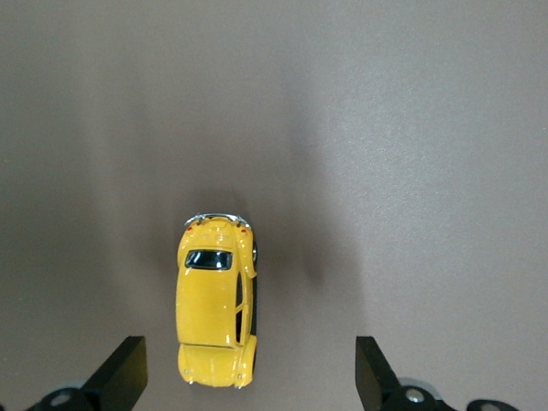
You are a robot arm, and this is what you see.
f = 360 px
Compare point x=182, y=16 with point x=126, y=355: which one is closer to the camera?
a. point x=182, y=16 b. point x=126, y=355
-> b.
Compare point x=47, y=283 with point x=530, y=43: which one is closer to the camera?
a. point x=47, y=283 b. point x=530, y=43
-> b.
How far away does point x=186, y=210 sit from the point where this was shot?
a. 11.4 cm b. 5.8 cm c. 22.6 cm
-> c.
